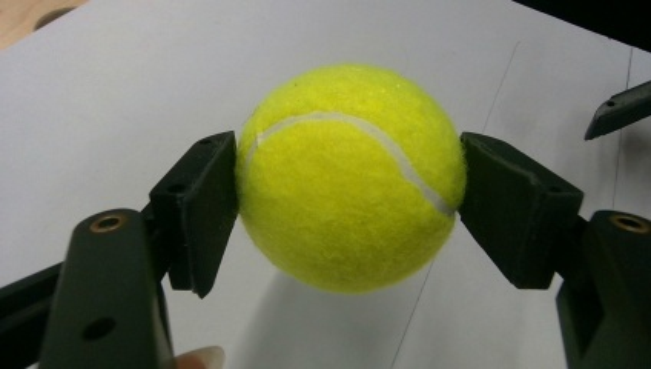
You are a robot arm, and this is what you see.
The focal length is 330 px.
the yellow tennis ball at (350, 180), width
6.8 cm

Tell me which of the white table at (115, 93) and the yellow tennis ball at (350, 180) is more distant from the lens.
The white table

